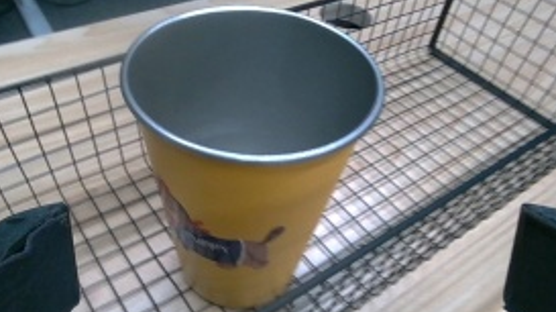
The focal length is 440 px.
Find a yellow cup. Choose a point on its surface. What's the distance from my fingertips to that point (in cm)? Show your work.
Where the fingertips would meet: at (282, 221), depth ≈ 11.4 cm
Yellow cup: at (247, 192), depth ≈ 13.0 cm
Ahead = object depth - fingertip depth = 13.0 - 11.4 = 1.6 cm
Right of the fingertips ≈ -0.9 cm
Down from the fingertips ≈ -0.7 cm
Straight-line distance = sqrt(ahead^2 + right^2 + down^2) = sqrt(1.6^2 + (-0.9)^2 + (-0.7)^2) = 2.0 cm
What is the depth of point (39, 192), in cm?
24.8
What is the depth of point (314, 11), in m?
0.411
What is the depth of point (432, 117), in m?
0.318
